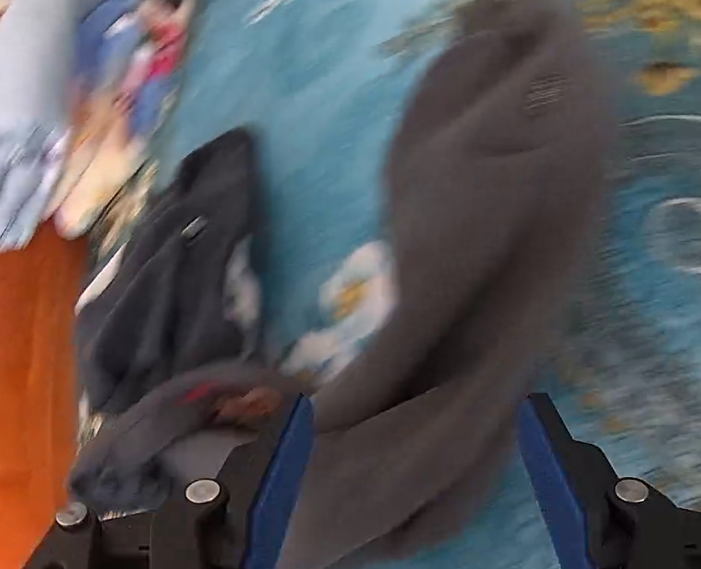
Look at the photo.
Question: Is a darker garment visible? Answer yes or no.
Answer: Yes.

Question: Pick the farther one: the surface at (211, 85) or the surface at (621, 363).
Answer: The surface at (211, 85).

